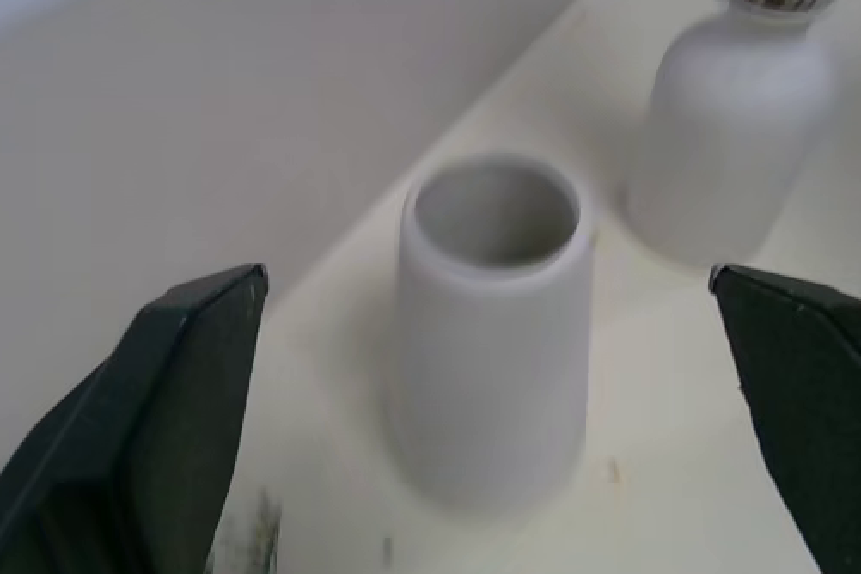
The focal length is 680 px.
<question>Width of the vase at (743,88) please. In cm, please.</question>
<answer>About 7.1 centimeters</answer>
